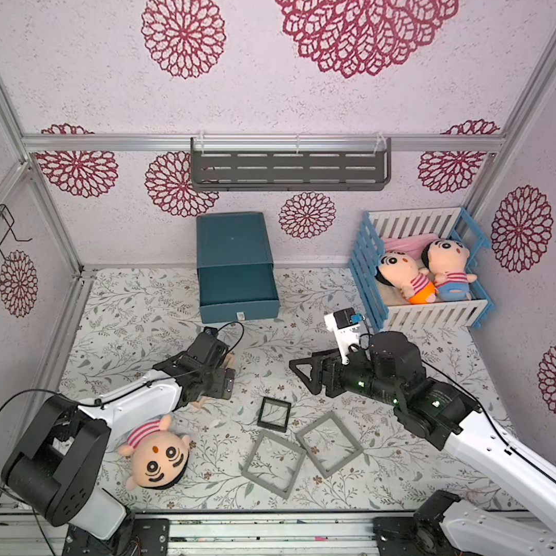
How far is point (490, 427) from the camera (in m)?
0.501
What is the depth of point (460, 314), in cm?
105.1
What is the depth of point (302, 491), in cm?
81.6
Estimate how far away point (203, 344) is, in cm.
72.0
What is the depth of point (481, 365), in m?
1.014
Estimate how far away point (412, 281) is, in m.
1.043
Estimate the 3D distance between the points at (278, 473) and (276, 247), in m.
0.680
